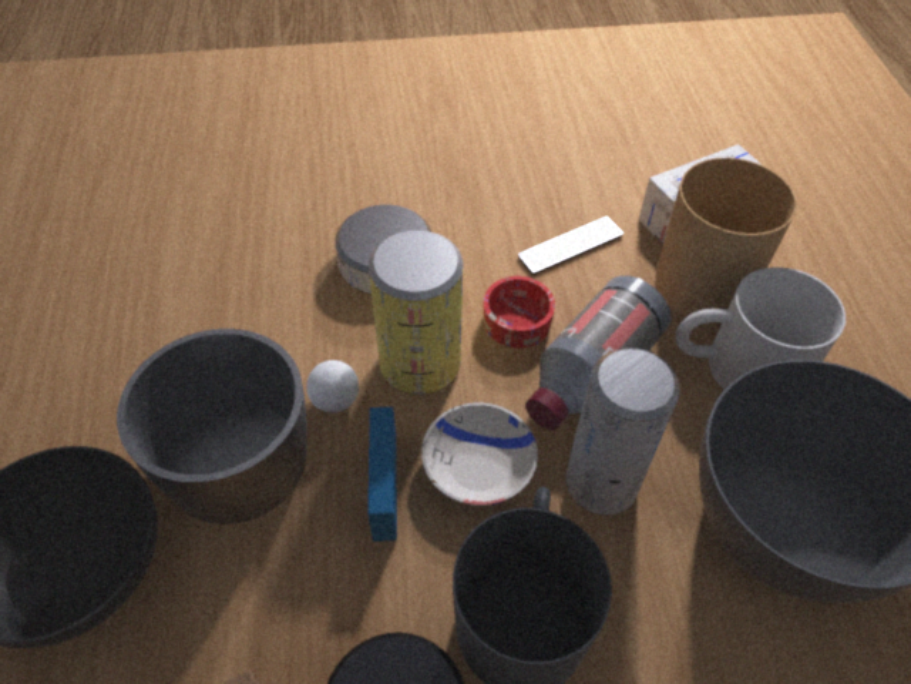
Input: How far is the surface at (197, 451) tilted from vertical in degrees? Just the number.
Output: 90
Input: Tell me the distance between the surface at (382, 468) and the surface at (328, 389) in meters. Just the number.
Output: 0.084
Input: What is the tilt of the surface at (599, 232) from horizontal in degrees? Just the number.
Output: 1
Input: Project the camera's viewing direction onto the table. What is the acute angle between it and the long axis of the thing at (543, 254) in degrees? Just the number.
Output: 60
